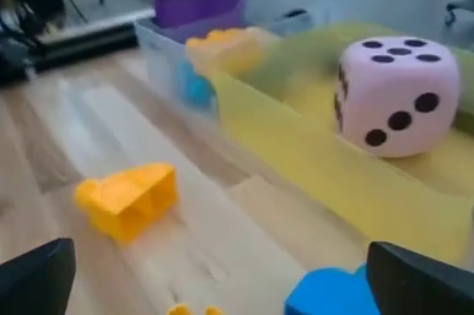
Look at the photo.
1. Does moving the die seen at [399, 75] to the image centre require decreasing its x-coordinate?
Yes.
2. An arrow in the image starts at the die seen at [399, 75] and ends at the orange plastic block seen at [124, 200]. Ignoring vertical movement, which way does it point, right or left?
Left.
